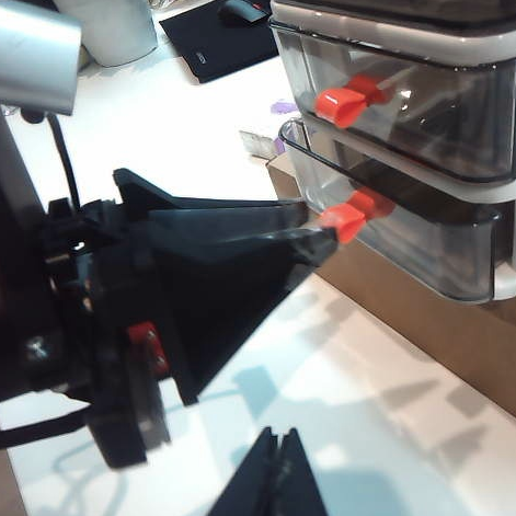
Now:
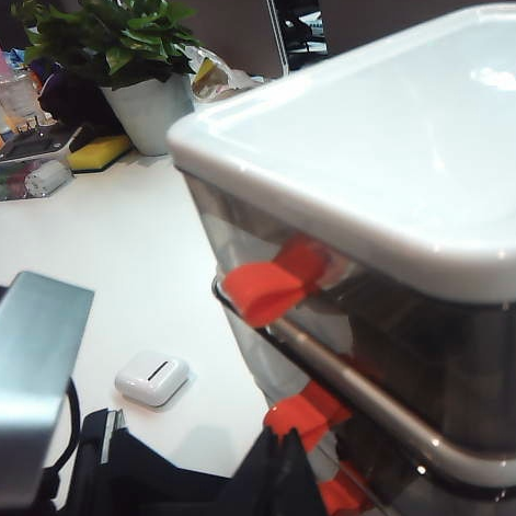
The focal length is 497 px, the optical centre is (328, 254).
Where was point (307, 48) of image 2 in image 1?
out of view
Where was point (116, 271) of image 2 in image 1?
[100, 167]
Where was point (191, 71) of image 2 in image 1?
out of view
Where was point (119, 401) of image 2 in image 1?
hidden
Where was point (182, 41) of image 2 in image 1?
out of view
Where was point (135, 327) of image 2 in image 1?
hidden
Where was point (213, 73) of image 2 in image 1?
out of view
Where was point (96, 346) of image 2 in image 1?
hidden
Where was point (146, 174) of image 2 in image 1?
[110, 83]
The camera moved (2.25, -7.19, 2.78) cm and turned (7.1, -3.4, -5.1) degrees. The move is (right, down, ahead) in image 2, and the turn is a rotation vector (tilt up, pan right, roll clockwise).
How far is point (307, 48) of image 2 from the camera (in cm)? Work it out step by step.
Same point in image 1: out of view, so can't triangulate
Depth by eye: about 142.0 cm
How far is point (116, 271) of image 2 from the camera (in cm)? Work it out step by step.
Same point in image 1: (100, 167)
Lens distortion: small
With the camera's turn undone = (100, 167) rotated by (-7.1, 3.4, 5.1) degrees = (144, 213)
Disparity in y = 213 - 271 = -58 px
Pixels from centre = 213 - 254 = -41 px
Depth = (focal length * move down - pixels from centre * move ahead) / disparity = (497 * (-7.19) - (-41) * 2.78) / (-58) = (-3573.43 - (-113.98)) / (-58) = -3459.45 / (-58) = 59.6 cm
